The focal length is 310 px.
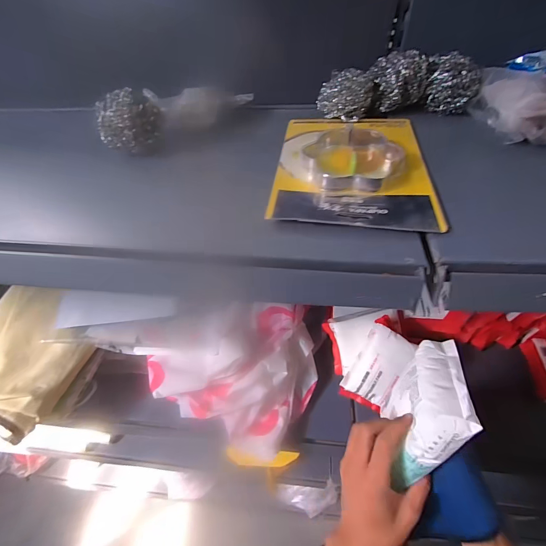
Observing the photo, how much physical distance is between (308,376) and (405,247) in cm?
38.3

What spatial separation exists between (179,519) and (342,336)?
4.316ft

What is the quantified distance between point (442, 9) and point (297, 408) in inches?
32.56

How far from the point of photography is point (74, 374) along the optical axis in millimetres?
519

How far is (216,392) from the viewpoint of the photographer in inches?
20.41

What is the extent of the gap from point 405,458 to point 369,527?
7.5cm

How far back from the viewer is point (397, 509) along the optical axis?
1.020 ft

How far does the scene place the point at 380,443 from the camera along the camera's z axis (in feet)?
1.03

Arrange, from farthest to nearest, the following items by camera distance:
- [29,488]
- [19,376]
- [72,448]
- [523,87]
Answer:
[29,488]
[72,448]
[19,376]
[523,87]

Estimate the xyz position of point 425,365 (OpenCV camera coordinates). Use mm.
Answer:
(164, 100, 331)

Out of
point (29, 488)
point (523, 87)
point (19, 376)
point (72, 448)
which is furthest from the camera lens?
point (29, 488)

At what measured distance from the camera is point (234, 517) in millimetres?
1317

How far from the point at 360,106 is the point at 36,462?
1.72 meters

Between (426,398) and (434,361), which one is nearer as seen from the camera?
(426,398)

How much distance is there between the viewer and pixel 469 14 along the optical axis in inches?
23.27

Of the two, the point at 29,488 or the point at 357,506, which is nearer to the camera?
the point at 357,506

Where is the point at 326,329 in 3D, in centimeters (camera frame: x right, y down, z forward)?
(9.9, 10.3, 56.7)

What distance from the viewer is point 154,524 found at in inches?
50.71

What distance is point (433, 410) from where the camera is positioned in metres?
0.28

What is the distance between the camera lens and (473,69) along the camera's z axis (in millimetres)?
340

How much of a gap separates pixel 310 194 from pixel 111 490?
1.66m

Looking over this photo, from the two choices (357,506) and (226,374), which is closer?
(357,506)

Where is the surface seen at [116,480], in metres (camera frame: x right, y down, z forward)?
(-0.676, 0.896, 1.328)
